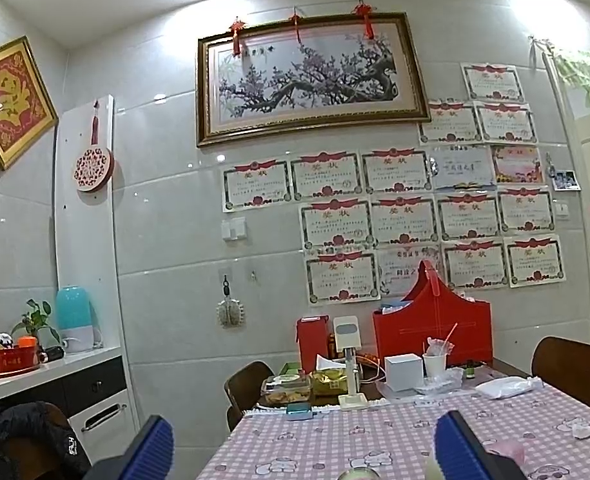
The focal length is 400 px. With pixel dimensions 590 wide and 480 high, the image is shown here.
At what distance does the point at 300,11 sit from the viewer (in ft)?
5.62

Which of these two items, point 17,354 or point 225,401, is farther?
point 225,401

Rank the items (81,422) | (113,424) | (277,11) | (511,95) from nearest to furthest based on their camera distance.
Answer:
(81,422), (113,424), (511,95), (277,11)

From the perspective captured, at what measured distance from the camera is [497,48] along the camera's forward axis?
62.27 inches

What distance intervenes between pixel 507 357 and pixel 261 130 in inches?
54.74

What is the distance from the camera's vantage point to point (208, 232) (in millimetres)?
1631

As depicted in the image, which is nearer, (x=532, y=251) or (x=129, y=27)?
(x=532, y=251)

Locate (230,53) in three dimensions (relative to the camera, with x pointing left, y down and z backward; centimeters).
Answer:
(29.8, -88.7, -172.0)

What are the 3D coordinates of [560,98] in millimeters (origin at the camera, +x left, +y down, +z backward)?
(-1236, -741, -1511)

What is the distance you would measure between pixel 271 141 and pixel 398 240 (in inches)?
25.92

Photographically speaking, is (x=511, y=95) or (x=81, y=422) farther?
(x=511, y=95)

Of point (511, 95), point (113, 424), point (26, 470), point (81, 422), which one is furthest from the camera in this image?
point (511, 95)

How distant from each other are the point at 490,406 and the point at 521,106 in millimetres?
1378

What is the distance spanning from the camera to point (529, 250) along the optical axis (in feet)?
4.82

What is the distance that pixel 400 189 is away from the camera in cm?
155.9

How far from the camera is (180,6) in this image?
1816 millimetres

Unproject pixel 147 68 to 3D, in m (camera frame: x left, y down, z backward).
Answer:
(0.730, -0.895, -1.788)

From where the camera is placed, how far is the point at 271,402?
3.479ft

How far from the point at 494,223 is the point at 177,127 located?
1.42m

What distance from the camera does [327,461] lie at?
0.65m

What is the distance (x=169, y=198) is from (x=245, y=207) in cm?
34.5

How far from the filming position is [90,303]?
1636 mm

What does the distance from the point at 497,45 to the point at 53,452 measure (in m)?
2.38
